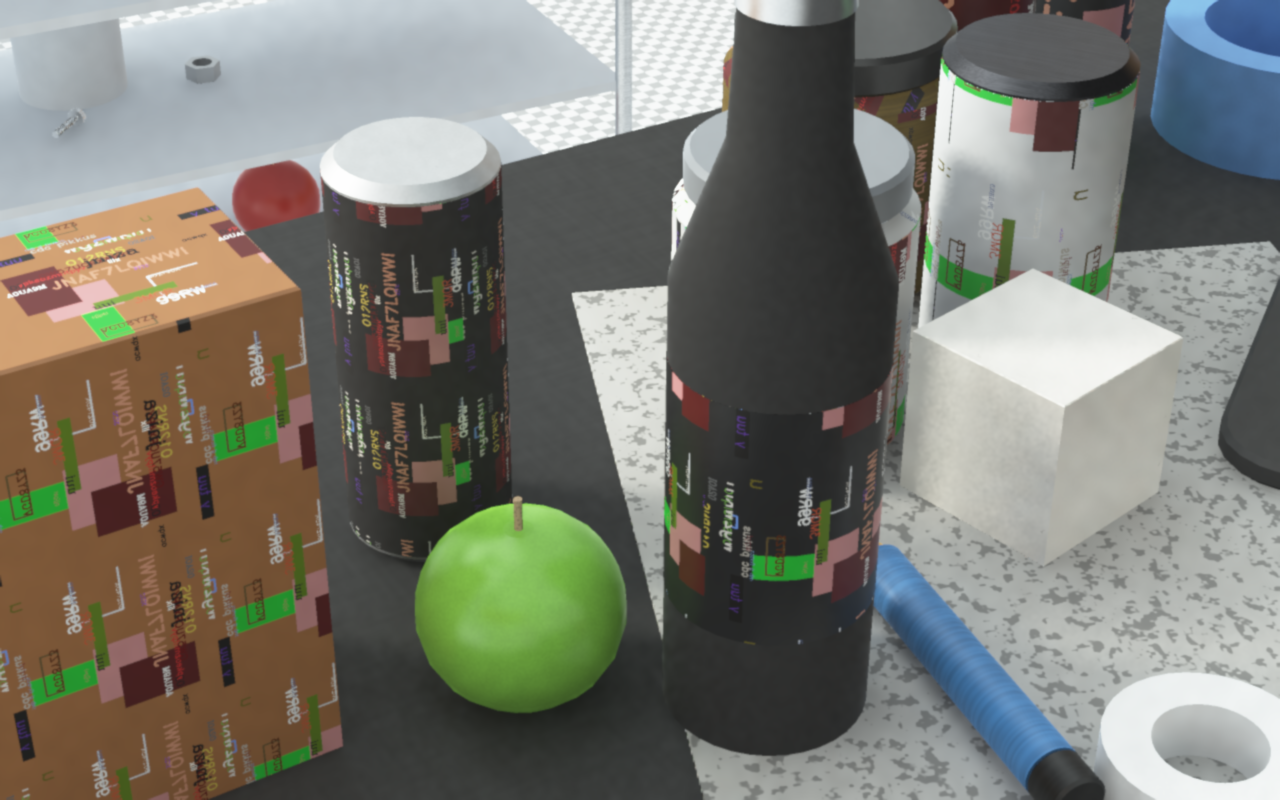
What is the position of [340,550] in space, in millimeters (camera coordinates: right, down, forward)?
(-96, 48, 693)

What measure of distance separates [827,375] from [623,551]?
6.59 inches

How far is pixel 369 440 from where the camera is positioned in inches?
26.10

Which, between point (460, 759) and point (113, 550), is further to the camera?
point (460, 759)

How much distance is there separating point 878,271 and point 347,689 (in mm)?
208

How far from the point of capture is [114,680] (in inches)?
21.96

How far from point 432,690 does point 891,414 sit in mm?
190

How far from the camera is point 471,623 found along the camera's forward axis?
595 millimetres

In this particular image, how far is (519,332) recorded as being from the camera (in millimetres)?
807

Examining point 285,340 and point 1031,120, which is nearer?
point 285,340

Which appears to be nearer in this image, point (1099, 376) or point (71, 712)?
point (71, 712)

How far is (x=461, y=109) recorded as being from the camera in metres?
1.79

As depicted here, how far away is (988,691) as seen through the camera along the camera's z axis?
609mm

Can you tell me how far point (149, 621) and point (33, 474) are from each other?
0.192ft

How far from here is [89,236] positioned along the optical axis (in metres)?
0.55

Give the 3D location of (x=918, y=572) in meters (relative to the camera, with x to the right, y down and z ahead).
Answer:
(0.085, 0.052, 0.658)

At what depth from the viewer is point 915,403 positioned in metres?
0.70
